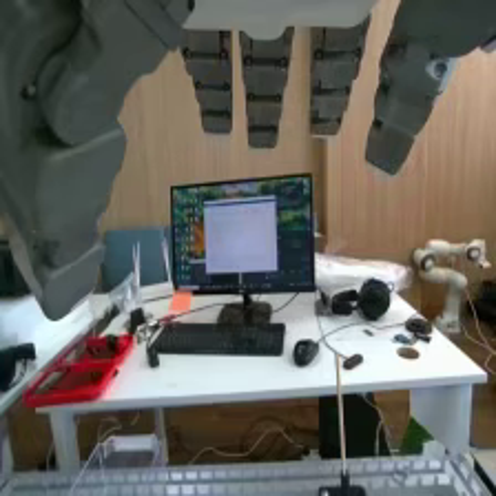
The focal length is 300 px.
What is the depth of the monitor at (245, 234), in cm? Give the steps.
True span ≈ 53.9 cm
Edges: (174, 237), (314, 233)
Span in the image = √((314 − 174)² + (237 − 233)²) = 140 px
Depth = focal length × true span ÷ span in the image = 300 × 53.9 ÷ 140 = 115.5 cm
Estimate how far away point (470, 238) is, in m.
2.761
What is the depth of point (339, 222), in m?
2.635
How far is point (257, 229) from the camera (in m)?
1.140
